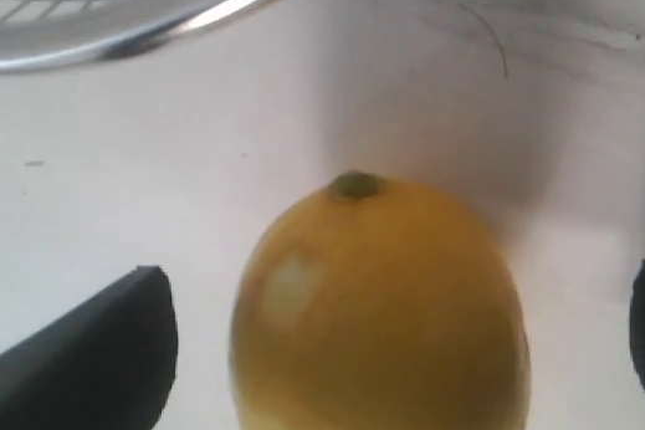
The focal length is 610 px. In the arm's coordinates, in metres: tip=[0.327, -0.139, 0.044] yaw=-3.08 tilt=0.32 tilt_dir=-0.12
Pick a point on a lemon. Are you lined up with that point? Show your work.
Lemon: pixel (379, 343)
Going straight down, the gripper lands at: (404, 308)
Error right in the picture ≈ 0.003 m
Error up in the picture ≈ 0.008 m, after correcting for the viewing angle (in raw pixels, the point is below the landing spot)
Picture right, in the arm's axes = (cos(yaw), sin(yaw)) = (cos(-3.08), sin(-3.08)) = (-0.998, -0.062)
Picture up, in the arm's axes = (-sin(yaw), cos(yaw)) = (0.062, -0.998)
Move = error right · picture right + error up · picture up = 0.003 · (-0.998, -0.062) + 0.008 · (0.062, -0.998) = (-0.002, -0.008) m
Goal = tip + move = (0.327, -0.139) + (-0.002, -0.008) = (0.325, -0.147) m
Distance to move = √((-0.002)² + (-0.008)²) = 0.008 m
Lined up (within 0.02 m)? 0.008 < 0.02, so yes
